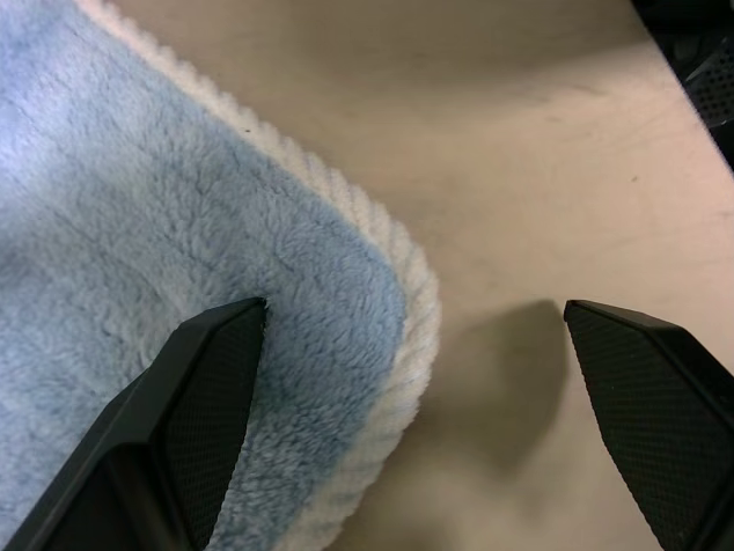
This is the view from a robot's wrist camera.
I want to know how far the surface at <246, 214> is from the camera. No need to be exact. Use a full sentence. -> The distance from the camera to the surface at <246, 214> is 4 in.
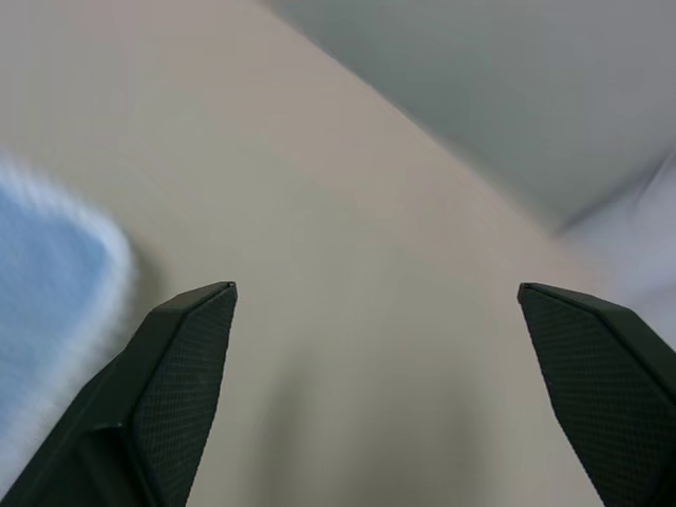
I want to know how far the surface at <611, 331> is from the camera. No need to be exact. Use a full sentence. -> The distance from the camera to the surface at <611, 331> is 3 in.
